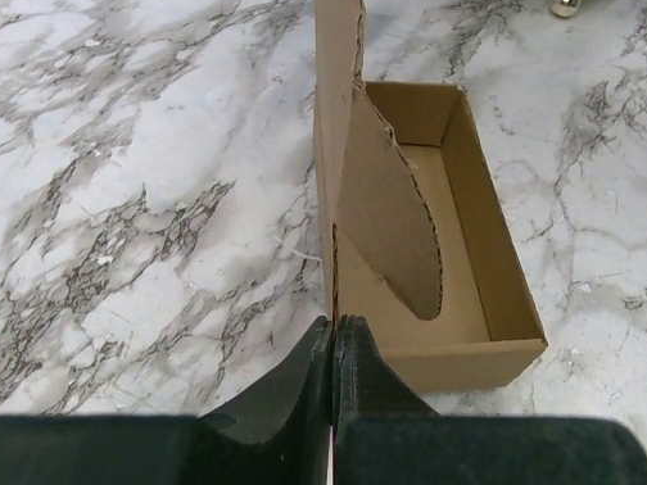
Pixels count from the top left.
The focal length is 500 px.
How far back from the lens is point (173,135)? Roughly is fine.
Close to 36 centimetres.
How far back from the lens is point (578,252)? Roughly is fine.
Close to 31 centimetres.
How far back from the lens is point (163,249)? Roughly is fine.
Close to 31 centimetres.
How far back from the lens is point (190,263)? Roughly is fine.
Close to 31 centimetres.
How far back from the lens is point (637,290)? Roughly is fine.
Close to 29 centimetres.
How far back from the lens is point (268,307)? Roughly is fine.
Close to 29 centimetres.
